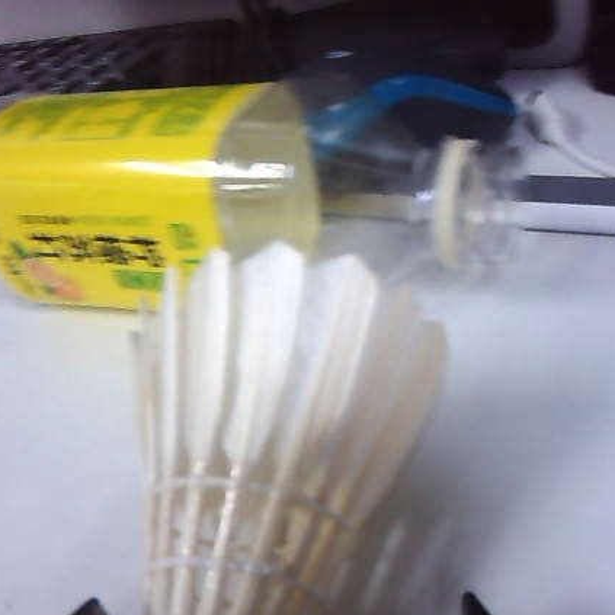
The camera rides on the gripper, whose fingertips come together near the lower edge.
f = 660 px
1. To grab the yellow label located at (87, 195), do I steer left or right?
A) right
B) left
B
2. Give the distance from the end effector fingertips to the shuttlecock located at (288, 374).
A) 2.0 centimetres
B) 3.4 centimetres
B
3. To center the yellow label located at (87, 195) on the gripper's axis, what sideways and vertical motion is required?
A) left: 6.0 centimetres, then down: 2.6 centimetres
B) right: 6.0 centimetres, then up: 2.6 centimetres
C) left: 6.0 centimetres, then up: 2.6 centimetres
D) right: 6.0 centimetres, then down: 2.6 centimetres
C
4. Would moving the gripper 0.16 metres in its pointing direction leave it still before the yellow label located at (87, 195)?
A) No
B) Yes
A
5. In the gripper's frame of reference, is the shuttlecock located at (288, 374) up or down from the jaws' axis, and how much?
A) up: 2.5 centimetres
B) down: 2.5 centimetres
A
